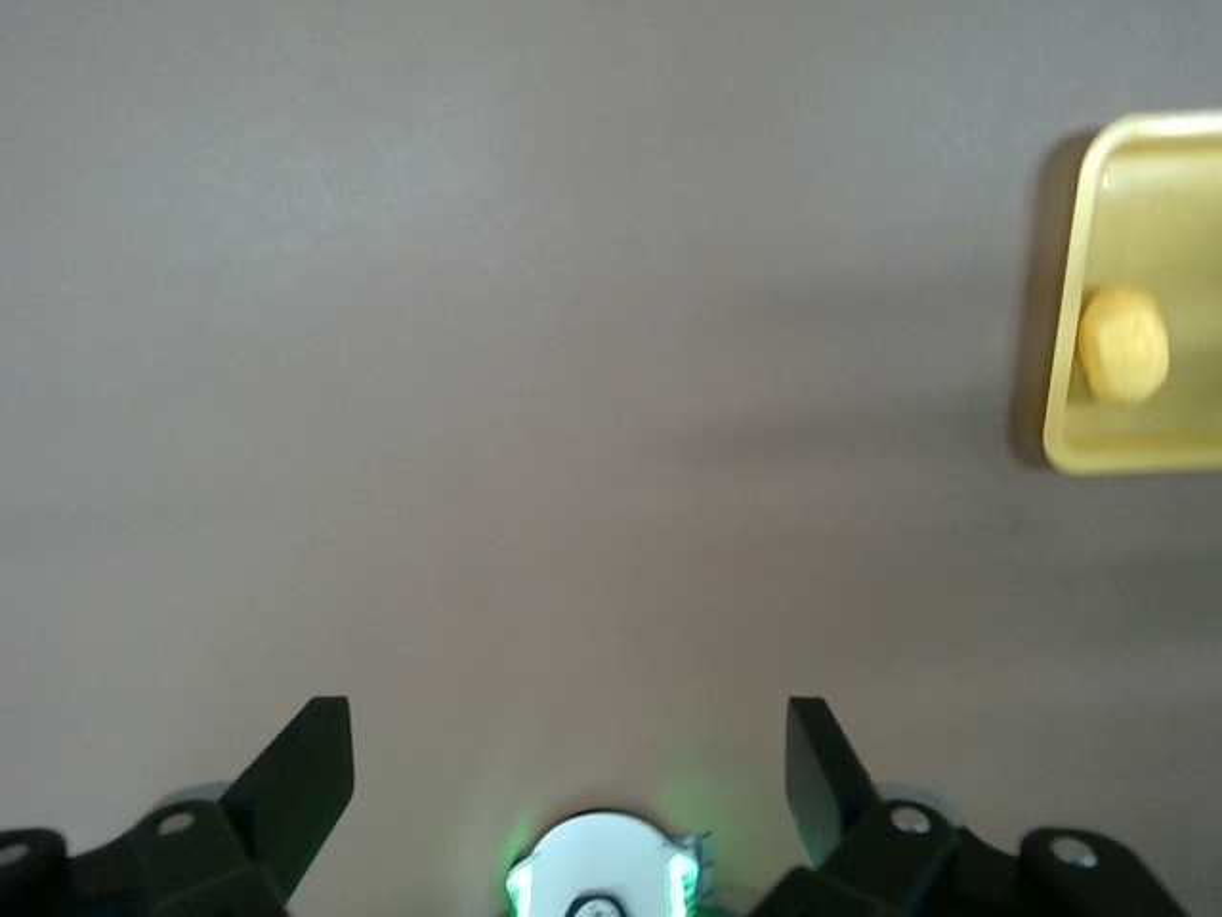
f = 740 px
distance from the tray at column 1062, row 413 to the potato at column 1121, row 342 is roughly 0.07 m
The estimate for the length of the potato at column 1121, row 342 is 0.09 m.
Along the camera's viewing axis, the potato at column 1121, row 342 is 0.55 m out.
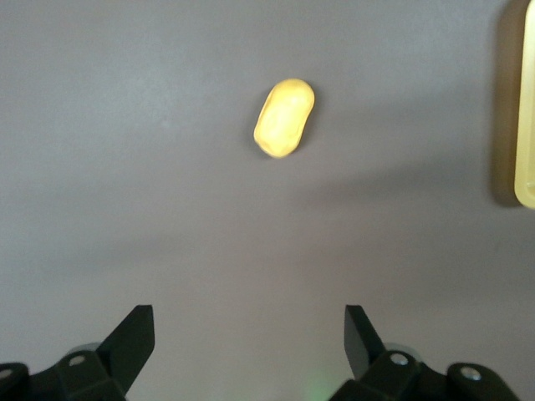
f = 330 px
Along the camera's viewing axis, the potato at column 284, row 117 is 0.38 m out.
